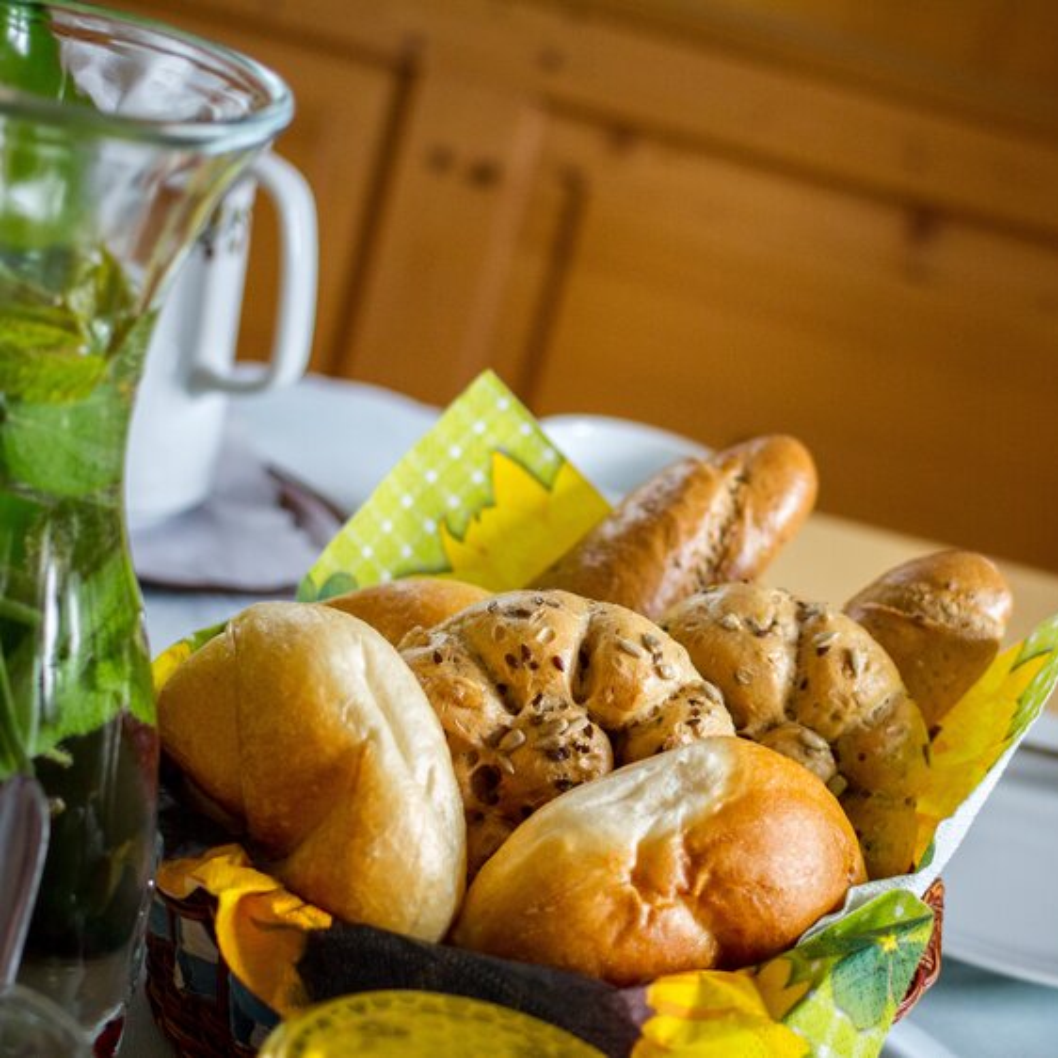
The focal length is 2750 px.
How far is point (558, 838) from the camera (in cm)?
70.2
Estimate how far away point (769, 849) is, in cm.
71.5
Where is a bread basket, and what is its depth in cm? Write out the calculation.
Location: (682, 1008)
Edges: (162, 676), (945, 857)
Size in the image = √((945 − 162)² + (857 − 676)²) = 804 px
Actual size ≈ 21.4 cm
Depth = focal length × actual size / size in the image = 2750 × 21.4 / 804 = 73.2 cm
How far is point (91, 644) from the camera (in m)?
0.650
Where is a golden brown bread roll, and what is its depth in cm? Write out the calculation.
Location: (669, 866)
Edges: (458, 919), (846, 825)
Size in the image = √((846 − 458)² + (919 − 825)²) = 399 px
Actual size ≈ 10.3 cm
Depth = focal length × actual size / size in the image = 2750 × 10.3 / 399 = 71.0 cm
